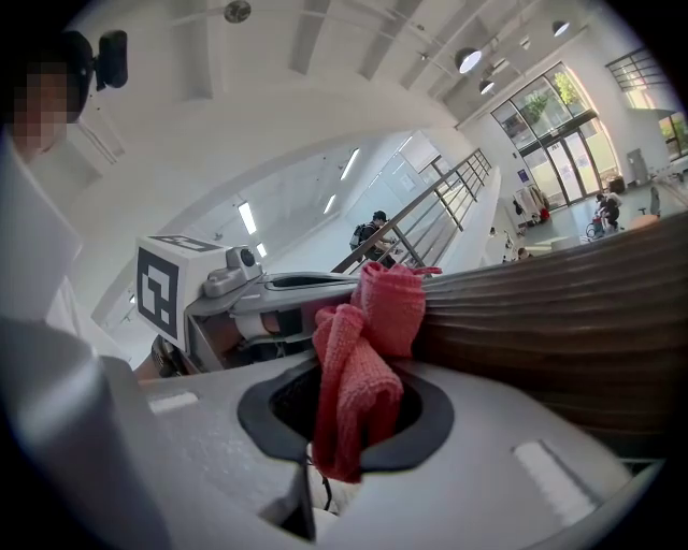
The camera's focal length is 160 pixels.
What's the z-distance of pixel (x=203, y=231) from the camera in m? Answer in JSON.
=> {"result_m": 3.0}
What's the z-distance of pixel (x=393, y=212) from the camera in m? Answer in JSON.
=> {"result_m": 5.3}
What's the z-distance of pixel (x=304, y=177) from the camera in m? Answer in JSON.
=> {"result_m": 4.4}
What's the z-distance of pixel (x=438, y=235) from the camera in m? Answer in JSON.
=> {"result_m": 2.0}
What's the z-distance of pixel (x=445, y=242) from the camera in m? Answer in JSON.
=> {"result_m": 2.1}
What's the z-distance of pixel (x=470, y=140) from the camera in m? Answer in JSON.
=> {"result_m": 4.1}
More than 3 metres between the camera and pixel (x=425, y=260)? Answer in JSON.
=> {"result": false}
